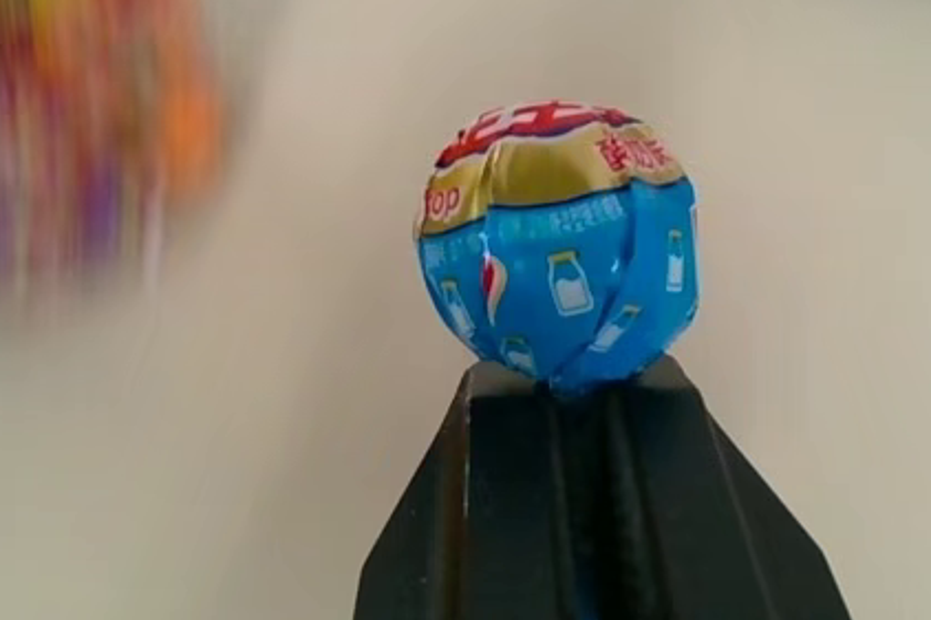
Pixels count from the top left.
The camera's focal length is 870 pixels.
the depth at the candy at (x=554, y=234)?
a. 13 cm
b. 4 cm
c. 7 cm
c
Test: the candy at (x=554, y=234) width greater than 1 cm?
a. Yes
b. No
a
